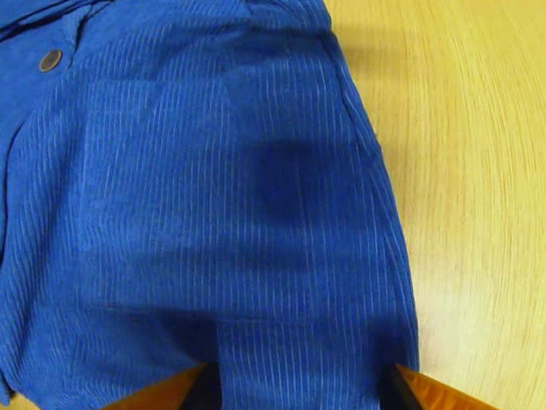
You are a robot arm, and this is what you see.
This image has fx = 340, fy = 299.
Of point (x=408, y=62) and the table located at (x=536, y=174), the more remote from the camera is point (x=408, y=62).
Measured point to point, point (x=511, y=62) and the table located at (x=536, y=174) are 0.10 m apart.
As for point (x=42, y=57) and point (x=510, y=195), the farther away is point (x=42, y=57).
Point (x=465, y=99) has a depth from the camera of 0.16 m.
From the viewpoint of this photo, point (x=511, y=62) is 0.17 m away.
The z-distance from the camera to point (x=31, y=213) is 0.16 m.
